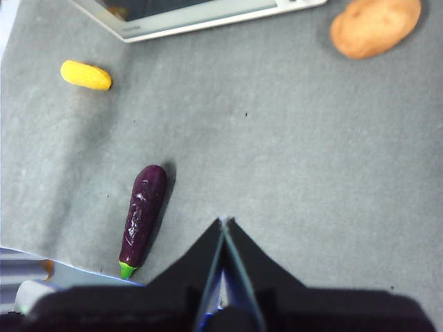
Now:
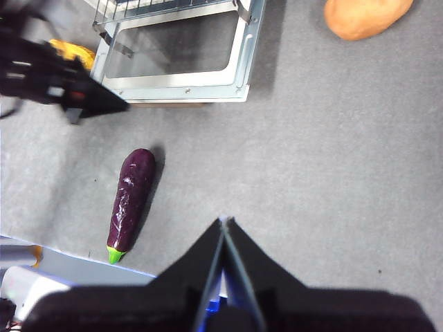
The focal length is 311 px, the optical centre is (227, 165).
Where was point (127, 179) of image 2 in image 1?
[139, 195]
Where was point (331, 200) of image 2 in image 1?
[341, 215]
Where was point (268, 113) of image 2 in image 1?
[277, 130]
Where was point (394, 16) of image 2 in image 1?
[399, 35]
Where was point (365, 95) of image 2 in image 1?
[372, 111]
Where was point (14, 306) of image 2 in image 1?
hidden
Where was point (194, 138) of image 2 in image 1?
[205, 154]
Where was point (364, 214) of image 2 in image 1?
[375, 230]
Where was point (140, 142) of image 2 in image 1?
[152, 158]
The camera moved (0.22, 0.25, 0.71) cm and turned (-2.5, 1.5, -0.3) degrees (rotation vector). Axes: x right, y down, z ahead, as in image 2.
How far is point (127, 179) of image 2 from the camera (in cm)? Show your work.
Match in image 1: (139, 195)
Lens distortion: small
With the camera's turn undone = (139, 195) rotated by (2.5, -1.5, 0.3) degrees = (130, 181)
Disparity in x = 130 - 127 = 3 px, too small to triangulate
Estimated depth ≈ 43.4 cm
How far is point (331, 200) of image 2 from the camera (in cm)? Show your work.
Match in image 1: (341, 215)
Lens distortion: small
With the camera's turn undone = (341, 215) rotated by (2.5, -1.5, 0.3) degrees = (331, 201)
Disparity in y = 201 - 200 = 1 px, too small to triangulate
Estimated depth ≈ 34.8 cm
